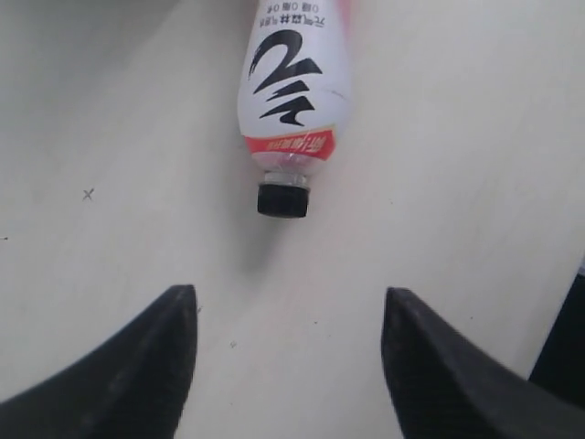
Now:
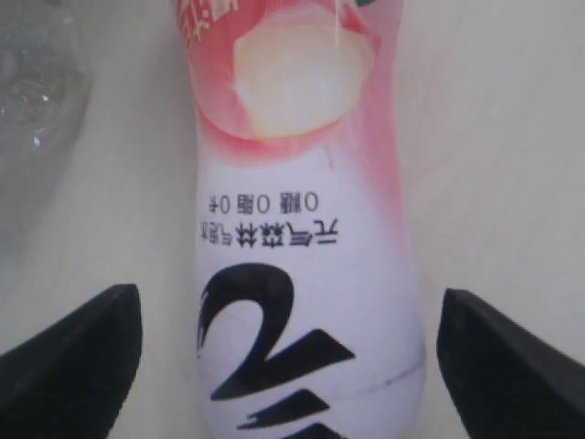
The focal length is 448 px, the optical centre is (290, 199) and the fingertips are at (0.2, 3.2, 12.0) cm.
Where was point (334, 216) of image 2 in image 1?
[323, 16]
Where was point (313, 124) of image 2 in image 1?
out of view
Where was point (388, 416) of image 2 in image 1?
[332, 107]
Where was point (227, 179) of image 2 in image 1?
out of view
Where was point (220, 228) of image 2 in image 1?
[272, 18]
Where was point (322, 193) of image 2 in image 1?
[320, 6]
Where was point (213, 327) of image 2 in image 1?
[261, 60]
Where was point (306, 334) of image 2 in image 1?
[304, 59]
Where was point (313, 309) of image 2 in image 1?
[309, 50]
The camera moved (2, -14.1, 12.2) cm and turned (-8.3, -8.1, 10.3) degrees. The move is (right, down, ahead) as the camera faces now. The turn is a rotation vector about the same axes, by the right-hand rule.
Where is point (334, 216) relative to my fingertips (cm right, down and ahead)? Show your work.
Match in image 1: (323, 16)
Lens distortion: small
Without the rotation = (323, 16) rotated by (8.3, 8.1, -10.3) degrees = (350, -78)
Shift in y = -78 − 216 = -294 px
Pixels from centre = -78 − 199 = -277 px
Depth = (focal length × move down − pixels from centre × move ahead) / shift = (448 × (-14.1) − (-277) × 12.2) / (-294) = (-6316.8 − (-3379.4)) / (-294) = -2937.4 / (-294) = 10.0 cm
Right of the camera = (x − centre x) × depth / focal length = (334 − 290) × 10.0 / 448 = 1.0 cm
Down from the camera = (y − centre y) × depth / focal length = (216 − 199) × 10.0 / 448 = 0.4 cm
Offset = (right, down, depth) − fingertips = (1.0, 0.4, 10.0) − (0.2, 3.2, 12.0) = (0.8, -2.8, -2.0) cm
Would closing now pinch that exact spot? no
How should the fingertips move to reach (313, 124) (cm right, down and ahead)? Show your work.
Match in image 1: out of view, so can't triangulate
Estimated depth ≈ 10.3 cm
Right of the camera = (x − centre x) × depth / focal length = (313 − 290) × 10.3 / 448 = 0.5 cm
Down from the camera = (y − centre y) × depth / focal length = (124 − 199) × 10.3 / 448 = -1.7 cm
Offset = (right, down, depth) − fingertips = (0.5, -1.7, 10.3) − (0.2, 3.2, 12.0) = (0.3, -4.9, -1.7) cm
Would closing now pinch that exact spot? no
